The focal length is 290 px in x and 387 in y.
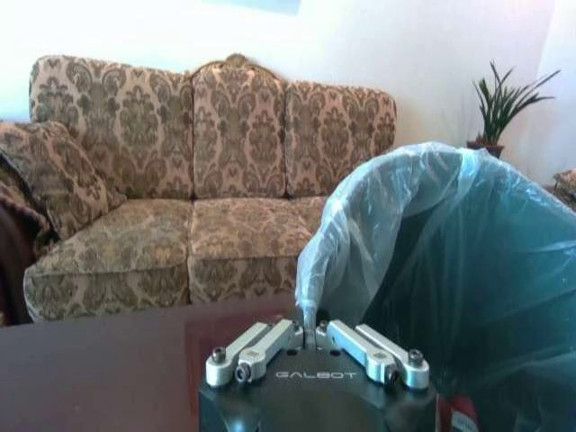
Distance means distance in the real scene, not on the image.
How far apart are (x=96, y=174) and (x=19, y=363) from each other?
2.958 feet

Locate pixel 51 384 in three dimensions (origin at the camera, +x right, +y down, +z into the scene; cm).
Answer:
(-46.3, 24.1, 56.0)

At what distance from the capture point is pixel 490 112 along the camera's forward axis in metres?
2.269

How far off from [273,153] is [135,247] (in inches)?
34.52

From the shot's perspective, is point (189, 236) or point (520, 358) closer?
point (520, 358)

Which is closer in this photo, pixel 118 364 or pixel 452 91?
pixel 118 364

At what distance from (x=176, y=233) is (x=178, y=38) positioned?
3.370ft

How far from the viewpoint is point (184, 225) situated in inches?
51.88

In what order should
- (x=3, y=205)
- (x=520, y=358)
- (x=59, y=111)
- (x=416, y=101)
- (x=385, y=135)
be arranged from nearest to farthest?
1. (x=520, y=358)
2. (x=3, y=205)
3. (x=59, y=111)
4. (x=385, y=135)
5. (x=416, y=101)

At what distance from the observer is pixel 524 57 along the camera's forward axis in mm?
2498

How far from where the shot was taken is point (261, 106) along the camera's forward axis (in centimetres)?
169.7

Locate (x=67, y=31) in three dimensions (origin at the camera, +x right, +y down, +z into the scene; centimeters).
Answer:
(-123.4, -77.0, 160.6)

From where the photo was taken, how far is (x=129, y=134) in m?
1.501

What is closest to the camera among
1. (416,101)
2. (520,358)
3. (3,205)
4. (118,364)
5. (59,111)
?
(520,358)

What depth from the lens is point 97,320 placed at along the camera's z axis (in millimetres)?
716

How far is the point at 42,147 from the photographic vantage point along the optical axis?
3.666ft

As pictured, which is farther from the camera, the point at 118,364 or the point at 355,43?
the point at 355,43

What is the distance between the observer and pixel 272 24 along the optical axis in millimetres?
1892

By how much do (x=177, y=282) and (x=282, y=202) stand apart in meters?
0.724

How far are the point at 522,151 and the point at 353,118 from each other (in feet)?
6.574

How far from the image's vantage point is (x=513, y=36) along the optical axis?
241.8cm

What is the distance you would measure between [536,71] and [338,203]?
10.809ft

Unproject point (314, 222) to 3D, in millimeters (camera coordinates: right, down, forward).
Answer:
(115, 16, 1475)
